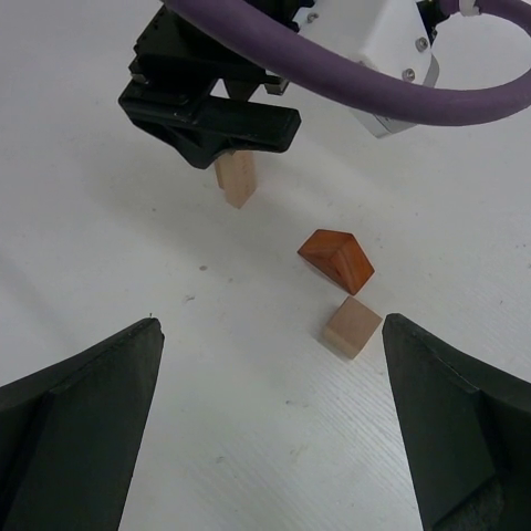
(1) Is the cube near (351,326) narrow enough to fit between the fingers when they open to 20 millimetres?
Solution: no
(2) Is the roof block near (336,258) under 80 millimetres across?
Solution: yes
